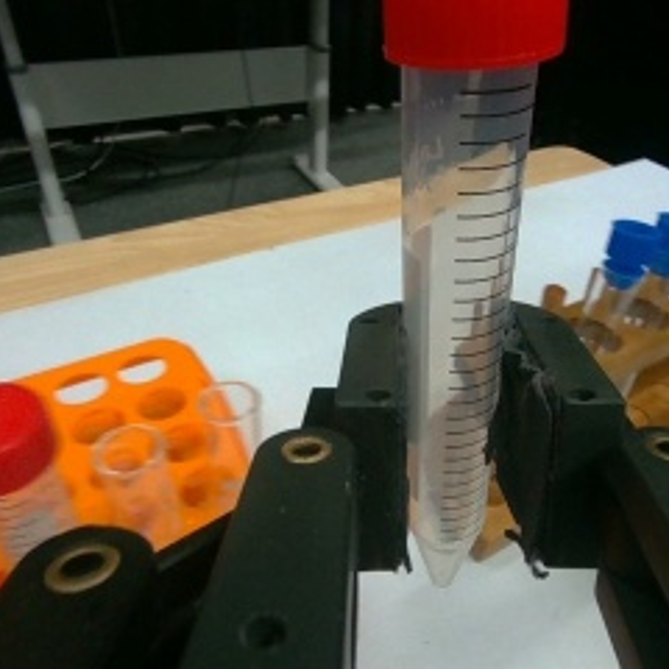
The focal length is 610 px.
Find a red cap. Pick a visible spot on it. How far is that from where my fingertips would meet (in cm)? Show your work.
Where the fingertips would meet: at (447, 375), depth ~ 11.4 cm
Red cap: at (441, 34), depth ~ 6.3 cm
Ahead = object depth - fingertip depth = 6.3 - 11.4 = -5.1 cm
Right of the fingertips ~ -0.5 cm
Down from the fingertips ~ -3.9 cm
Straight-line distance = sqrt(ahead**2 + right**2 + down**2) = sqrt((-5.1)**2 + (-0.5)**2 + (-3.9)**2) = 6.4 cm
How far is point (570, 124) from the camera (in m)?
1.360
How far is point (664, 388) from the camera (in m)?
0.306
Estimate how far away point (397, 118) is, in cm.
239.7
